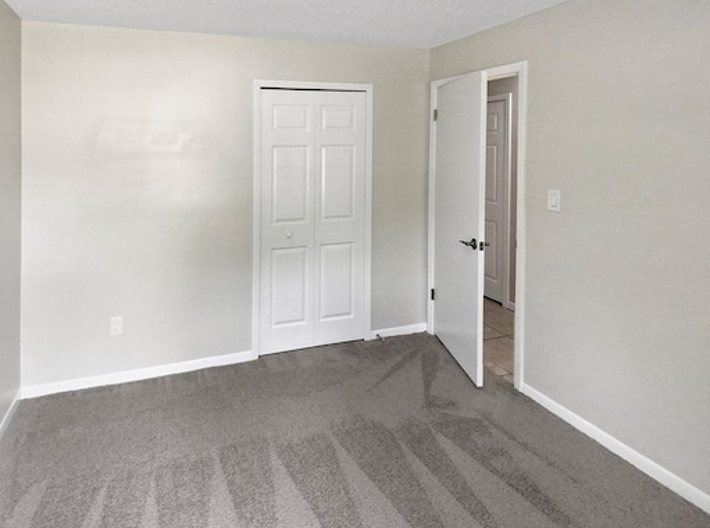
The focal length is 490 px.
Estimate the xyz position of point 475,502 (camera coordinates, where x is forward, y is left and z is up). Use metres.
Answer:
(2.14, -0.51, -1.01)

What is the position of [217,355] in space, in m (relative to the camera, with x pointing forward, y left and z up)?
(3.51, 1.00, -0.66)

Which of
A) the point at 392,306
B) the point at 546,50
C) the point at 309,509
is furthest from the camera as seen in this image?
the point at 392,306

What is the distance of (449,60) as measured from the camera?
3645mm

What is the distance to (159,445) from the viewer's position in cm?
253

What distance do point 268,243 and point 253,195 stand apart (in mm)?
376

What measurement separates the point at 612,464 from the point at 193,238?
275cm

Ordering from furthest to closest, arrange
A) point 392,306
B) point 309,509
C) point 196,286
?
point 392,306 > point 196,286 > point 309,509

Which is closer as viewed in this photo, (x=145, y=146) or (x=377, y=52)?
(x=145, y=146)

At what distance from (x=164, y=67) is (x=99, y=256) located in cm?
131

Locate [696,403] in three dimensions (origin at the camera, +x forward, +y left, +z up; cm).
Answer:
(222, -147, -60)

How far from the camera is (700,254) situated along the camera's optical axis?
7.04 ft

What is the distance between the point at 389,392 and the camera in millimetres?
3159

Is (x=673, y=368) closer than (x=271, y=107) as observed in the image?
Yes

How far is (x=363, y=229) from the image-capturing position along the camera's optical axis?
3877 millimetres

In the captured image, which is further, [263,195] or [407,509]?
[263,195]

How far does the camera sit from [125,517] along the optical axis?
2.00 metres

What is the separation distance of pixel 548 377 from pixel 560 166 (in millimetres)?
1242

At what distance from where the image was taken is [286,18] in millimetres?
2865

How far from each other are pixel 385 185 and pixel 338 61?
101 cm

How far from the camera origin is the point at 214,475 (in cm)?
228

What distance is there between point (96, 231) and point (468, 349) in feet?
8.45

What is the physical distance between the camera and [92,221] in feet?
9.92
